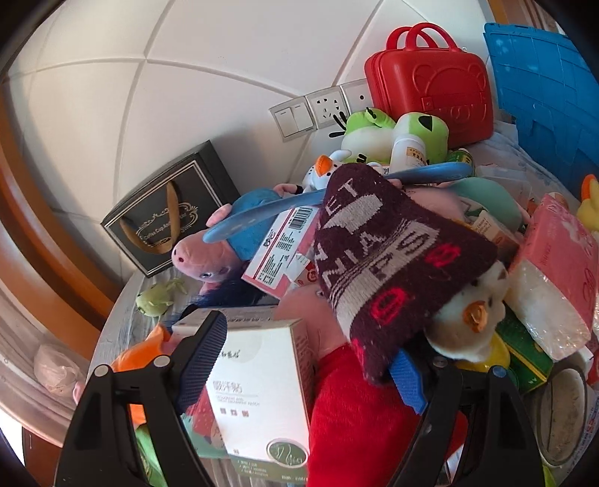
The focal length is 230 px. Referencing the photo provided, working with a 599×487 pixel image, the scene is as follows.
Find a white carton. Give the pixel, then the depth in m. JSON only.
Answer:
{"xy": [258, 390], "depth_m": 0.130}

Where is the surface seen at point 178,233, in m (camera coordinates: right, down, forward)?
(-0.229, -0.038, 0.397)

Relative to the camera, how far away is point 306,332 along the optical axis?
15.2 cm

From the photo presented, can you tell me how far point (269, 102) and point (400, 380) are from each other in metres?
0.51

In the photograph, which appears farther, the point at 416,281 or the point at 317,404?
the point at 317,404

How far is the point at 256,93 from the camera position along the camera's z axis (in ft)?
1.27

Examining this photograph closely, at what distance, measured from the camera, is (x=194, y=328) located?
0.688 feet

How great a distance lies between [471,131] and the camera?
0.34m

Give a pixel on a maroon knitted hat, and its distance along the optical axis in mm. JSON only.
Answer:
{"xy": [393, 262], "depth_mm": 102}

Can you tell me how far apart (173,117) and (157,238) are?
26.1 cm

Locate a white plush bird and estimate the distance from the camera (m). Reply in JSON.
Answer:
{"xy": [476, 311], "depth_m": 0.078}

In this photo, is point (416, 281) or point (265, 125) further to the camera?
point (265, 125)

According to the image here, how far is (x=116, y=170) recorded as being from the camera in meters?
0.39

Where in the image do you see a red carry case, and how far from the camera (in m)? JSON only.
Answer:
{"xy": [430, 86], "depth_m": 0.286}

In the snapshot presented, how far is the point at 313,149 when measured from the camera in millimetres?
492

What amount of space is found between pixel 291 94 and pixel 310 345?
47.7 cm

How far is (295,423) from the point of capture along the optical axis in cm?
12.1

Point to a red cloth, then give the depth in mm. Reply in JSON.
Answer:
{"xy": [359, 419], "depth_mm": 94}

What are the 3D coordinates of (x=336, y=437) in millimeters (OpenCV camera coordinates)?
(20, 98, 93)

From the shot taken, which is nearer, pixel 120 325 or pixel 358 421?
pixel 358 421

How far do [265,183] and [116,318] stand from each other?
19.40 inches

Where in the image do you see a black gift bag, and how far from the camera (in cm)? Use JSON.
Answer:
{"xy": [168, 209], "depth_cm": 36.1}

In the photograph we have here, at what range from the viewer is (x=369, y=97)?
1.384 feet
